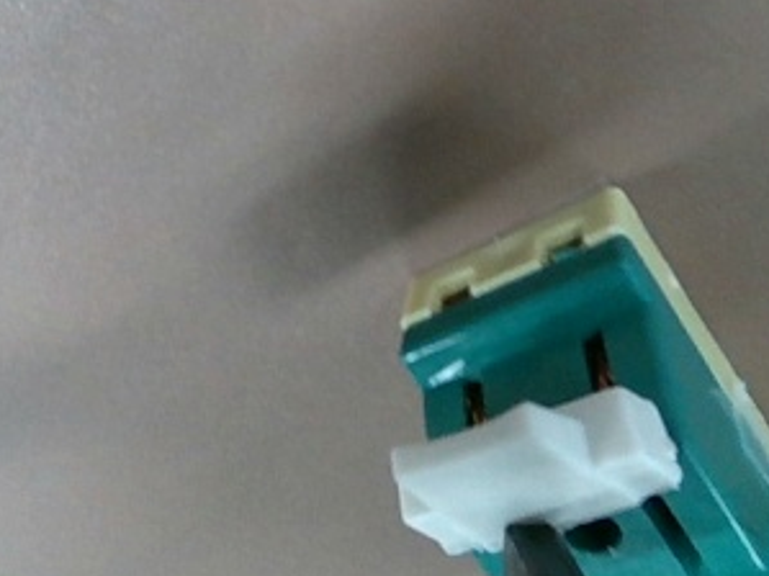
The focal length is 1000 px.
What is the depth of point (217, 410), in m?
0.220
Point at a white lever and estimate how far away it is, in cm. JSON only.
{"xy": [536, 477], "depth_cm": 14.3}
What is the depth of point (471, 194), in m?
0.182
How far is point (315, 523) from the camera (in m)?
0.229
